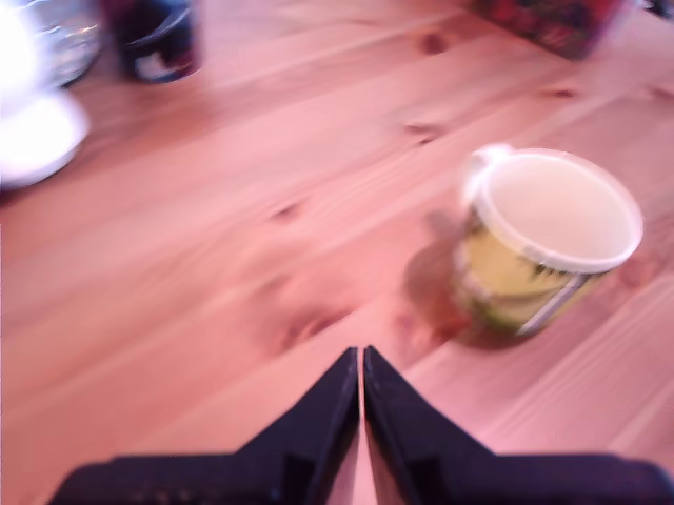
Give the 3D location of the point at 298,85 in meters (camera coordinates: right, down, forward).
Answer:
(-0.036, -0.149, 0.415)

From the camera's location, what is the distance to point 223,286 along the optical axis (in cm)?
28.6

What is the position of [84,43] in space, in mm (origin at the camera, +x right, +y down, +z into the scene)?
(-206, -172, 385)

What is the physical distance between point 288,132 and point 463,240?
0.587 ft

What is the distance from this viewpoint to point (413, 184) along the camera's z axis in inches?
14.03

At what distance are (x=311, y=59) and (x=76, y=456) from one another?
365 mm

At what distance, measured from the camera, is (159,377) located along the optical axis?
24.9 cm

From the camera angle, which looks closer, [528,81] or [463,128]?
[463,128]

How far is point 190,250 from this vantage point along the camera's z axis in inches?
11.77

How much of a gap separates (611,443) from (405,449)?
23.1 cm

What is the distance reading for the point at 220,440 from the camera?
234 mm

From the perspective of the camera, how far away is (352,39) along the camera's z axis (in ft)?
1.541

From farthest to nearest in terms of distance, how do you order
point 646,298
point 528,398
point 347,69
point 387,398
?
point 347,69 > point 646,298 > point 528,398 > point 387,398

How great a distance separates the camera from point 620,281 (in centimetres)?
32.1

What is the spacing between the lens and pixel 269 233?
314 millimetres

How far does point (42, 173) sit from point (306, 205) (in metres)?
0.174

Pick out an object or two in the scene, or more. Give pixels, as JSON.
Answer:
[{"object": "cup", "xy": [548, 243]}]
